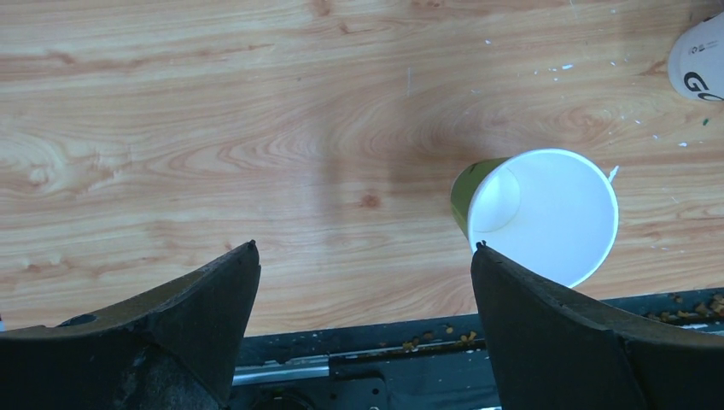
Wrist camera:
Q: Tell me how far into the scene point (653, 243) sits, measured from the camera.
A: Around 33.4 cm.
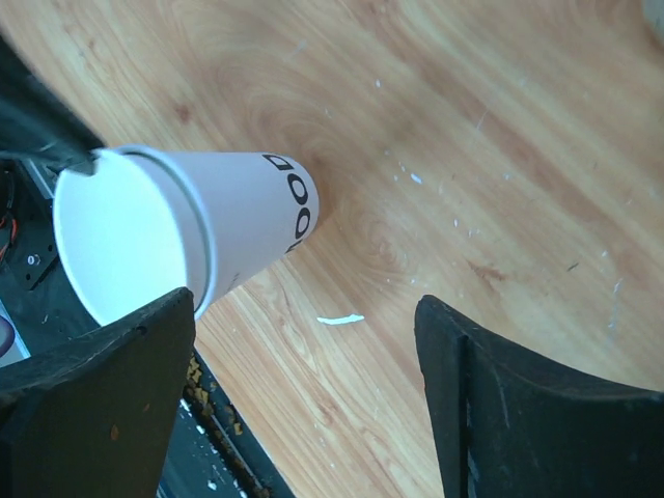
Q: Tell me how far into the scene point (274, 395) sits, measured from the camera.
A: Around 32.3 cm.
